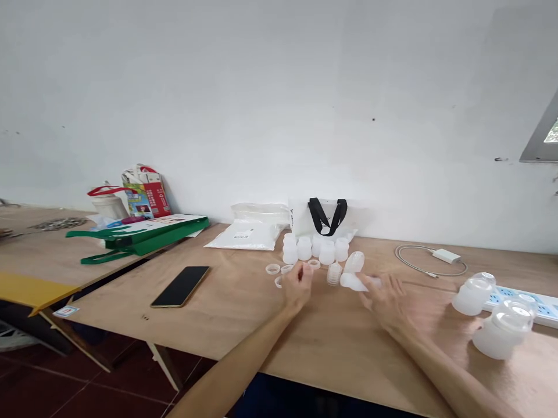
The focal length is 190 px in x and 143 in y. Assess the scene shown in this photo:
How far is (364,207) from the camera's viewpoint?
731 mm

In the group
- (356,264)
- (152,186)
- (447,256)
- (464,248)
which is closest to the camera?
(356,264)

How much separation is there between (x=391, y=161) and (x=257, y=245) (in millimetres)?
637

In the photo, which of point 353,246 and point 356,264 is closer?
point 356,264

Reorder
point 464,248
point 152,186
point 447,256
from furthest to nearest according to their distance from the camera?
point 152,186 → point 464,248 → point 447,256

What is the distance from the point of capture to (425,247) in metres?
0.67

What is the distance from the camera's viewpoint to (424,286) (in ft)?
1.56

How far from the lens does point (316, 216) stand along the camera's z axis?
0.59 m

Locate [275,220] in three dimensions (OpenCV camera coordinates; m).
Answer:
(-0.015, 0.071, 0.882)

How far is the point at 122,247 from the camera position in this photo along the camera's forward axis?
0.80m

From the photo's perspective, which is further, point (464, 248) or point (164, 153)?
point (164, 153)

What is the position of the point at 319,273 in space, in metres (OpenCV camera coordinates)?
(0.129, 0.271, 0.578)

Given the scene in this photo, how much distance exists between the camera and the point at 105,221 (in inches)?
35.68

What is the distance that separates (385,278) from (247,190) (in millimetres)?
688

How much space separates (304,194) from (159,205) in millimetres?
726

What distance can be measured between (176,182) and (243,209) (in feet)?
1.30

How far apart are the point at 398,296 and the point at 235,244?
55.9cm

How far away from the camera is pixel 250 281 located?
560mm

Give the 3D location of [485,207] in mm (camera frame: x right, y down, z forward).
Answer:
(757, -9, 598)

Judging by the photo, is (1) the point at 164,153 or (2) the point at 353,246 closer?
(2) the point at 353,246

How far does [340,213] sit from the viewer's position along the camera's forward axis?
60.1 cm

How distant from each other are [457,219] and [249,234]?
0.82 meters

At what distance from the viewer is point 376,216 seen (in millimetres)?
729
